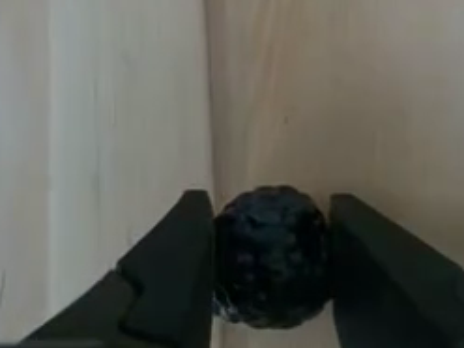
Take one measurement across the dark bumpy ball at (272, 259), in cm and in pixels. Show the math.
Real span ≈ 2.4 cm
Opposite edges: (272, 186), (272, 328)
Apparent span = 328 - 186 = 142 px
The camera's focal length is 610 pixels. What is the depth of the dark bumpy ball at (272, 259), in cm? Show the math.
Distance from the camera = focal length * real span / apparent span = 610 * 2.4 / 142 = 10.3 cm
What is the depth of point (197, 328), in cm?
7.6
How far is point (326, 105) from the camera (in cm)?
11.5
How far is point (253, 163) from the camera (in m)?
0.117
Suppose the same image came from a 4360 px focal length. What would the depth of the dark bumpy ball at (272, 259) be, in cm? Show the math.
Distance from the camera = focal length * real span / apparent span = 4360 * 2.4 / 142 = 73.7 cm
